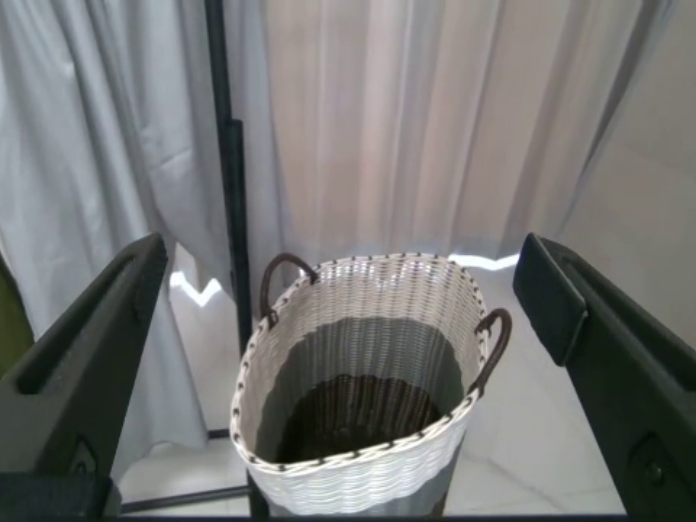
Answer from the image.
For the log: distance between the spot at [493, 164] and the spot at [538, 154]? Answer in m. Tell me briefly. ~0.15 m
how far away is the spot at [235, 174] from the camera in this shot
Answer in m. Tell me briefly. The spot at [235, 174] sits about 0.64 m away.
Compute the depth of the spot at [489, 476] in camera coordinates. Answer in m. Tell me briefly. The spot at [489, 476] sits about 1.04 m away.
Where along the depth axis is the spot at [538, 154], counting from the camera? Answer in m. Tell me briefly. 1.52 m.
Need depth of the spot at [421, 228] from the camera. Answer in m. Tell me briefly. The camera is 1.58 m from the spot at [421, 228].
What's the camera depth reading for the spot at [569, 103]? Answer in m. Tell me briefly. I'd say 1.44 m.
